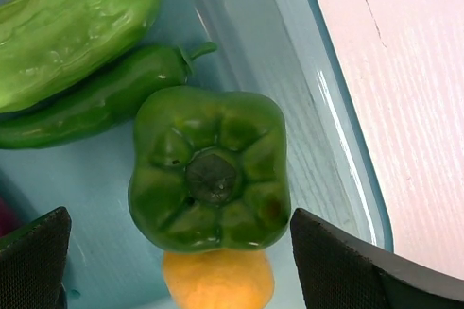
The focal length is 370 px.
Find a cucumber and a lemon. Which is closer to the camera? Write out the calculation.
Cucumber: at (53, 31), depth ≈ 17.8 cm
Lemon: at (218, 287), depth ≈ 20.2 cm
Compare the depths: 17.8 < 20.2
Answer: cucumber
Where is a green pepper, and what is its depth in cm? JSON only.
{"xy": [209, 169], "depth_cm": 15.3}
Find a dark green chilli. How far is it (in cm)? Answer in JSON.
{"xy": [63, 111], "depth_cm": 20.3}
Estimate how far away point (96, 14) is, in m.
0.180
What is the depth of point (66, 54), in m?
0.182
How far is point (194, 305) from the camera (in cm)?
20.2
